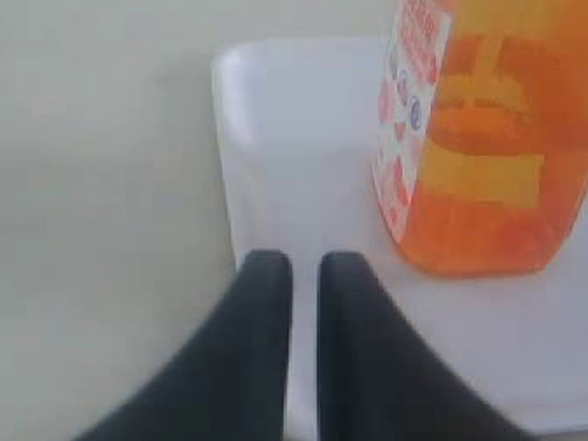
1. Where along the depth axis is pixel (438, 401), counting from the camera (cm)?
8.7 centimetres
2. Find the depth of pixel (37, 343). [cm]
33.7 centimetres
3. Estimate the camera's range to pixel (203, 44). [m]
0.503 metres
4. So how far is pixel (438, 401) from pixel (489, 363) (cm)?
26.1 centimetres
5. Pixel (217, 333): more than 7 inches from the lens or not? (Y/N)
N
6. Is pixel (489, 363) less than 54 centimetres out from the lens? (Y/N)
Y
